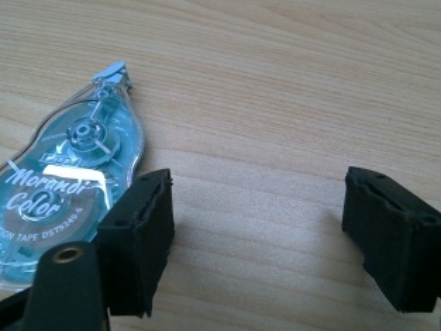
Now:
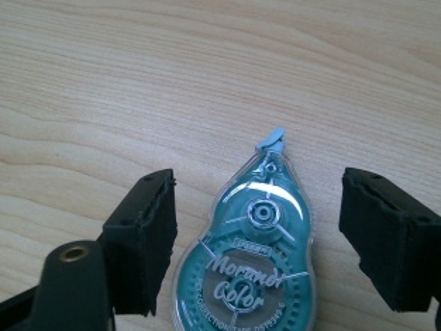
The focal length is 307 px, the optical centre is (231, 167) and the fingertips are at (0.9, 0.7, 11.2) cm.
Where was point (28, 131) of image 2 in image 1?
out of view
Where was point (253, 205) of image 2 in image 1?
[73, 124]
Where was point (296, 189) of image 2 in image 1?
[130, 115]
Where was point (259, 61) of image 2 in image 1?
[124, 19]
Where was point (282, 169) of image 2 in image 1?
[115, 96]
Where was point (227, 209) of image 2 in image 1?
[47, 131]
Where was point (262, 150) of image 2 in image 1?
[96, 80]
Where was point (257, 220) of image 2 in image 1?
[74, 136]
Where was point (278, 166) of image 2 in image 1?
[111, 93]
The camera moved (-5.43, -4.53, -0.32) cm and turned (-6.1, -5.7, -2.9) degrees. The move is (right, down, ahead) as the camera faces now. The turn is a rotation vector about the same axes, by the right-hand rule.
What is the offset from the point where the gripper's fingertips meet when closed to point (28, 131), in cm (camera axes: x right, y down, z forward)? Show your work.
Same point in image 1: out of view, so can't triangulate
Estimated depth ≈ 16.0 cm
Right of the camera = (x − centre x) × depth ÷ focal length = (28 − 231) × 16.0 ÷ 307 = -10.6 cm
Down from the camera = (y − centre y) × depth ÷ focal length = (131 − 167) × 16.0 ÷ 307 = -1.9 cm
From the fingertips = (right, down, depth) − fingertips = (-10.6, -1.9, 16.0) − (0.9, 0.7, 11.2) = (-11.5, -2.6, 4.8) cm
Between the fingers? no
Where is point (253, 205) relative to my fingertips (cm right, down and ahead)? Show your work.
Same point in image 1: (73, 124)
Lens distortion: small
With the camera's turn undone = (73, 124) rotated by (6.1, 5.7, 2.9) degrees = (110, 86)
Parallax in x = 110 − 253 = -143 px
Pixels from centre = 110 − 231 = -121 px
Depth = (focal length × move right − pixels from centre × move ahead) ÷ parallax = (307 × (-5.43) − (-121) × (-0.32)) ÷ (-143) = (-1667.01 − 38.72) ÷ (-143) = -1705.73 ÷ (-143) = 11.9 cm
Right of the camera = (x − centre x) × depth ÷ focal length = (253 − 231) × 11.9 ÷ 307 = 0.9 cm
Down from the camera = (y − centre y) × depth ÷ focal length = (205 − 167) × 11.9 ÷ 307 = 1.5 cm
From the fingertips = (right, down, depth) − fingertips = (0.9, 1.5, 11.9) − (0.9, 0.7, 11.2) = (0.0, 0.8, 0.7) cm
Between the fingers? maybe
